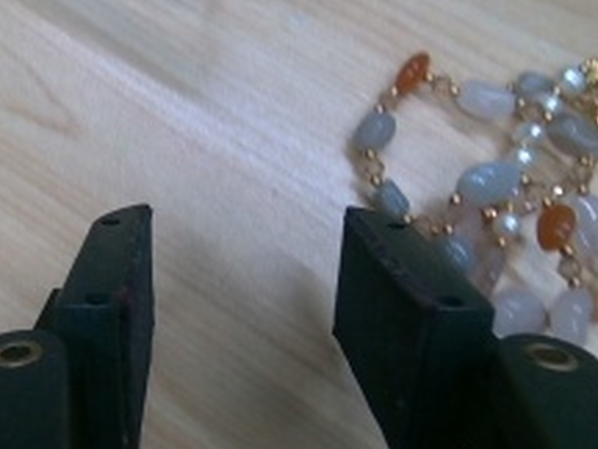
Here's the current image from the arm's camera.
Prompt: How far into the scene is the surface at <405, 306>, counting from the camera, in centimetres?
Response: 7.7cm

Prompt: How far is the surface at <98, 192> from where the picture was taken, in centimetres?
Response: 11.4cm

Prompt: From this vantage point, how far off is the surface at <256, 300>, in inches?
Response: 4.5in

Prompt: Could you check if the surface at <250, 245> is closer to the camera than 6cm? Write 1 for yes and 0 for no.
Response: 0

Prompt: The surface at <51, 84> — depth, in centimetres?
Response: 11.9cm

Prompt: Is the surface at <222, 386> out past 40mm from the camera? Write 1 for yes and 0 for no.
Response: 1

